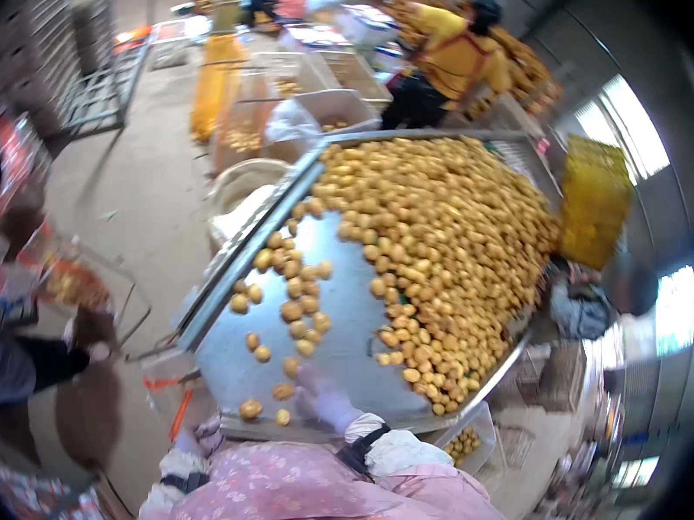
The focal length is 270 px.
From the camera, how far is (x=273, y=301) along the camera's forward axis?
0.647m

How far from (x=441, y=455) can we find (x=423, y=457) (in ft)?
0.117

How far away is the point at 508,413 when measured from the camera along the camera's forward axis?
177.4cm

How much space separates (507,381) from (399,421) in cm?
161.3

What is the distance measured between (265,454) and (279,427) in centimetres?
20.4

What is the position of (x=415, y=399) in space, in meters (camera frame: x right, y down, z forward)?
(0.216, 0.424, 0.719)

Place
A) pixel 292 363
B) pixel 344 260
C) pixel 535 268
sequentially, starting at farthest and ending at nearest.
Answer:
pixel 535 268 > pixel 344 260 > pixel 292 363

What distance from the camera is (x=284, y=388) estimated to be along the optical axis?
1.863 feet

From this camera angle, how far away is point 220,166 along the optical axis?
116.6 cm

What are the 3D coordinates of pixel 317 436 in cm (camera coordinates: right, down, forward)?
(-6.2, 41.8, 52.7)

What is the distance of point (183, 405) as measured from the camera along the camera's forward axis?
723mm

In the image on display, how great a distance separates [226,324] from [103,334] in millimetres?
929

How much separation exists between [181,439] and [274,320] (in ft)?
1.229

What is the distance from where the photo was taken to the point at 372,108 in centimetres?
132.9

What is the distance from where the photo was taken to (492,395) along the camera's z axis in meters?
1.779

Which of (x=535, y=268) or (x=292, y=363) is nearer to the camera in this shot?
(x=292, y=363)

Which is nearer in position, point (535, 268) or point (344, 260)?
point (344, 260)

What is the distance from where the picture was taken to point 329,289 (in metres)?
0.714

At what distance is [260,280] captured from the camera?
25.69 inches

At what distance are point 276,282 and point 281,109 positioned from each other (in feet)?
2.605

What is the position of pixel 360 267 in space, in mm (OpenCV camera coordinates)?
(40, 21, 781)

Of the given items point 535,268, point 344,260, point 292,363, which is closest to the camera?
point 292,363
